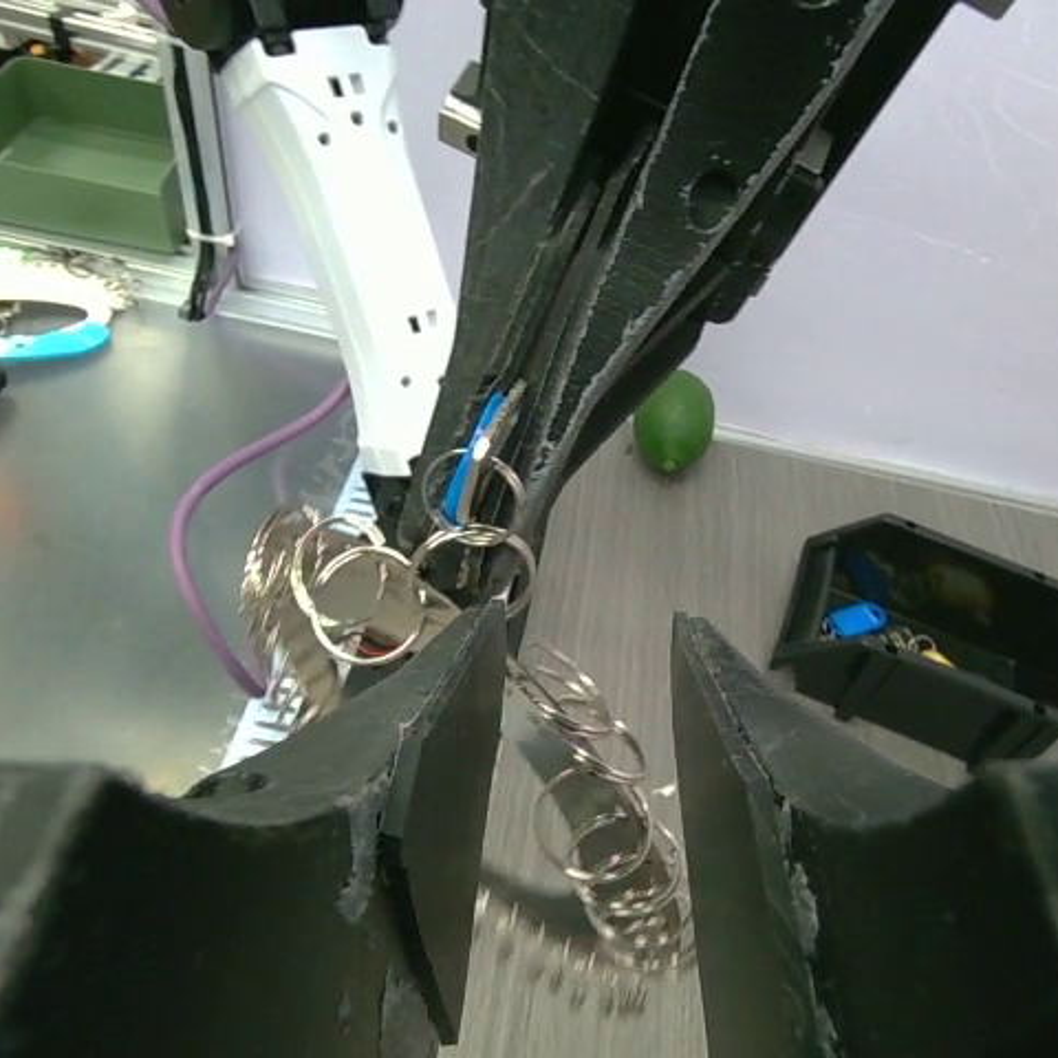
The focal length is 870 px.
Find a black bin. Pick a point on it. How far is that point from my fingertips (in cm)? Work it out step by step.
Where the fingertips would meet: pixel (584, 632), depth ≈ 14.9 cm
Black bin: pixel (1010, 627), depth ≈ 58.6 cm
Forward = object depth - fingertip depth = 58.6 - 14.9 = 43.7 cm
Right of the fingertips ≈ 28.3 cm
Down from the fingertips ≈ 5.0 cm
Distance = √(forward² + right² + down²) = √(43.7² + 28.3² + 5.0²) = 52.3 cm
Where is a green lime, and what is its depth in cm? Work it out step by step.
Location: (673, 424)
Opposite edges: (643, 458), (709, 393)
Apparent size = √((709 - 643)² + (458 - 393)²) = 93 px
True size ≈ 7.0 cm
Depth = focal length · true size / apparent size = 870 · 7.0 / 93 = 65.5 cm
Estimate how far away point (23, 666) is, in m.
0.47
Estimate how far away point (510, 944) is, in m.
0.42
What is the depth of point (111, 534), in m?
0.54
